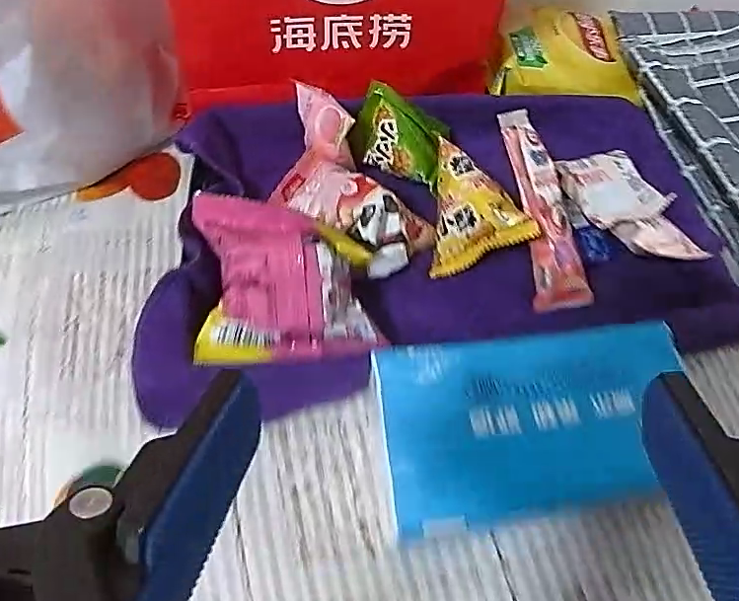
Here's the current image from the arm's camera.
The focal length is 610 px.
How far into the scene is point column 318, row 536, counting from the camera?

~28.7 cm

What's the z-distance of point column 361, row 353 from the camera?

~30.6 cm

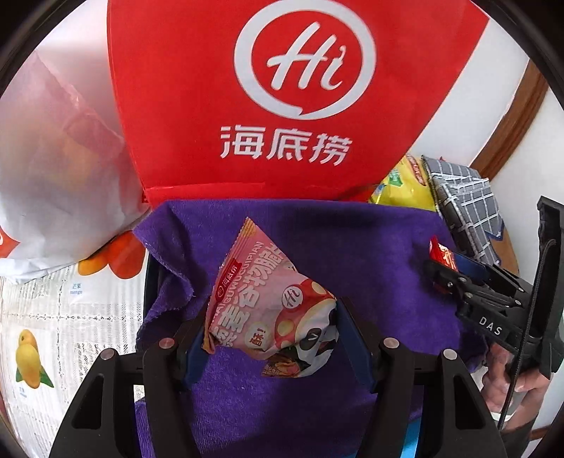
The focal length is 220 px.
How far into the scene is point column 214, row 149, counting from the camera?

~13.4 cm

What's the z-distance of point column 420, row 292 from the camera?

~20.0 cm

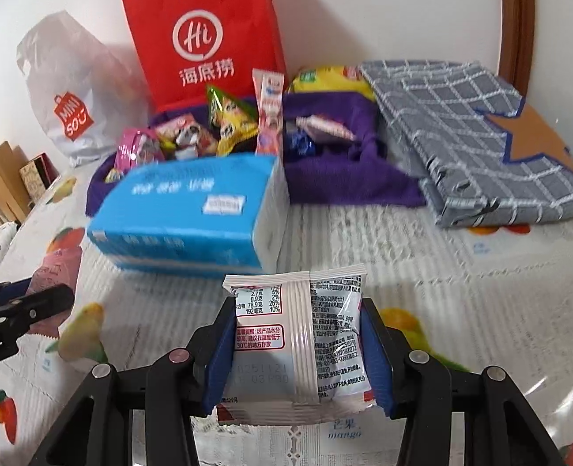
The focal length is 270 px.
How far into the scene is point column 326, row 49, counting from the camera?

~41.6 cm

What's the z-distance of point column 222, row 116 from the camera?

~30.2 cm

